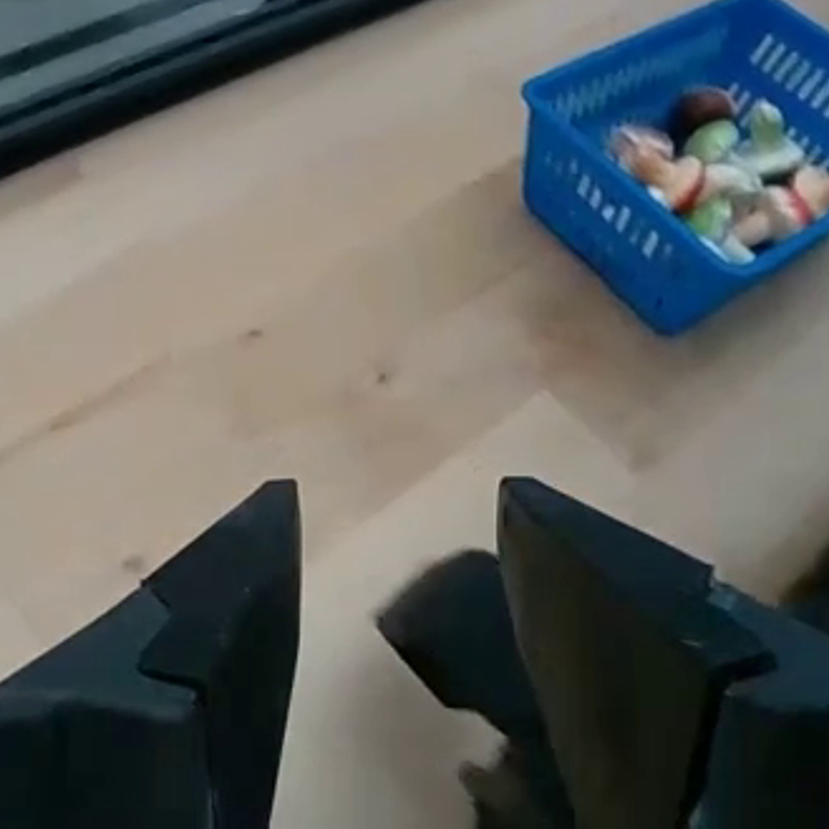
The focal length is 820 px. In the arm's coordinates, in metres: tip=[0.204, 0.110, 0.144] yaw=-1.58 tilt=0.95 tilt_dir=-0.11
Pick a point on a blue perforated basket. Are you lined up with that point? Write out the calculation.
Blue perforated basket: pixel (747, 46)
Going straight down, the gripper lands at: (287, 745)
Error right in the picture ≈ 0.203 m
Error up in the picture ≈ 0.295 m
Picture right, in the arm's axes = (cos(yaw), sin(yaw)) = (cos(-1.58), sin(-1.58)) = (-0.009, -1.000)
Picture up, in the arm's axes = (-sin(yaw), cos(yaw)) = (1.000, -0.009)
Move = error right × picture right + error up × picture up = 0.203 × (-0.009, -1.000) + 0.295 × (1.000, -0.009) = (0.293, -0.206) m
Goal = tip + move = (0.204, 0.110) + (0.293, -0.206) = (0.497, -0.096) m
Length of the move = √(0.293² + (-0.206)²) = 0.358 m
Lined up (within 0.02 m)? 0.358 ≥ 0.02, so no
